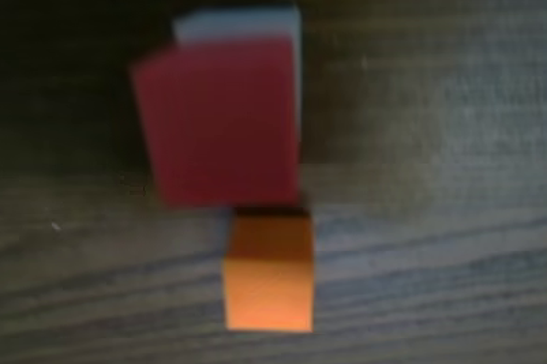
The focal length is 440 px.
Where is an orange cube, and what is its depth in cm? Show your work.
Pixel: (269, 273)
Edge pixels: (223, 269), (314, 269)
Size in pixels = 314 − 223 = 91 px
True size ≈ 2.5 cm
Depth = focal length × true size / size in pixels = 440 × 2.5 / 91 = 12.1 cm
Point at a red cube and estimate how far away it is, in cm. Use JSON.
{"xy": [220, 119], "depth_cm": 7.5}
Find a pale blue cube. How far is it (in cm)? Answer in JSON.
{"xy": [240, 22], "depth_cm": 10.7}
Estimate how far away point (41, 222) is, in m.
0.149
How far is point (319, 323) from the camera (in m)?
0.165
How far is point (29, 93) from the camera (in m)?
0.126
